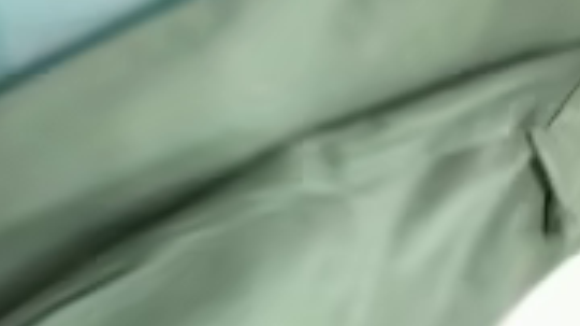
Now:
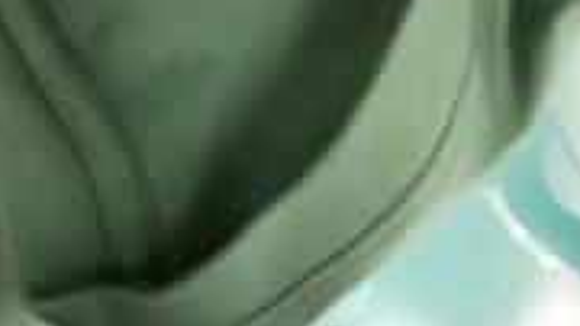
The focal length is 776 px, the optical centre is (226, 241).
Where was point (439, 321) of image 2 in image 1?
out of view
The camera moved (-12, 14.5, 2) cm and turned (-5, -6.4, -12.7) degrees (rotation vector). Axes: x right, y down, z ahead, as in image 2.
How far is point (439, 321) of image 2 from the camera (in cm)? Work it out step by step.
In image 1: out of view, so can't triangulate
Depth by eye ≈ 33.2 cm
